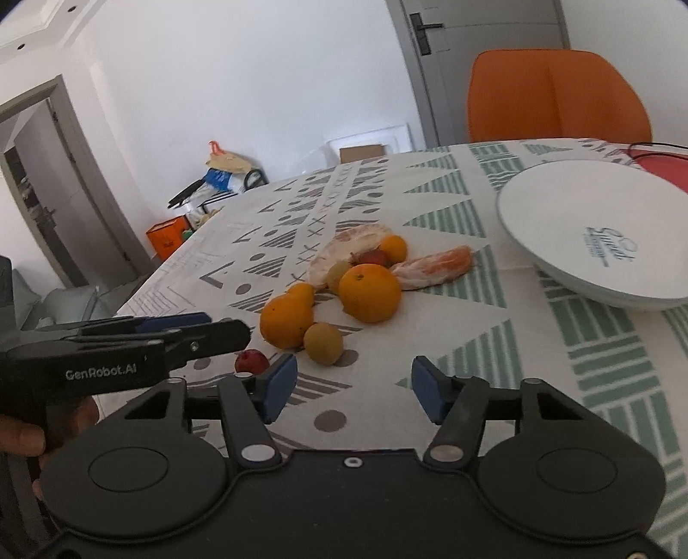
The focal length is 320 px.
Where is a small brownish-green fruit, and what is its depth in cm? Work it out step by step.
Position in the image: (323, 342)
Edges: (309, 328), (338, 358)
Apparent span = √((338 - 309)² + (358 - 328)²) = 42 px
Real span ≈ 2.7 cm
Distance = focal length · real span / apparent span = 320 · 2.7 / 42 = 20.6 cm
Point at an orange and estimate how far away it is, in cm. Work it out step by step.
Position in the image: (369, 290)
Edges: (339, 293), (401, 293)
Apparent span = 401 - 339 = 62 px
Real span ≈ 4.2 cm
Distance = focal length · real span / apparent span = 320 · 4.2 / 62 = 21.7 cm
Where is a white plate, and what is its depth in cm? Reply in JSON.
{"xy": [605, 228], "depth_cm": 21.3}
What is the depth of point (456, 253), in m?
0.227
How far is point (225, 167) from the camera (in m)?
1.746
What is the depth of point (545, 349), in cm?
16.2
